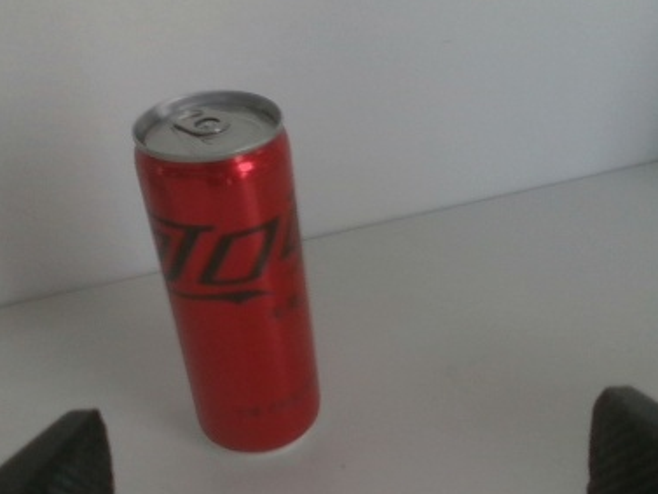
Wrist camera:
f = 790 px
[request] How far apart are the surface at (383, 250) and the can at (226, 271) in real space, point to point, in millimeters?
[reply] 211
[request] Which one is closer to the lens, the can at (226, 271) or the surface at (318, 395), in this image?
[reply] can at (226, 271)
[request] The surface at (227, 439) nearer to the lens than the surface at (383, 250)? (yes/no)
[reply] Yes.
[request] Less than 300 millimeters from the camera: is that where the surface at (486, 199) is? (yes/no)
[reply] No.
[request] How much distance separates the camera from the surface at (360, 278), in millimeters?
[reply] 459
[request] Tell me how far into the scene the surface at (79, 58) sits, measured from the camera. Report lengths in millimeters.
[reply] 412
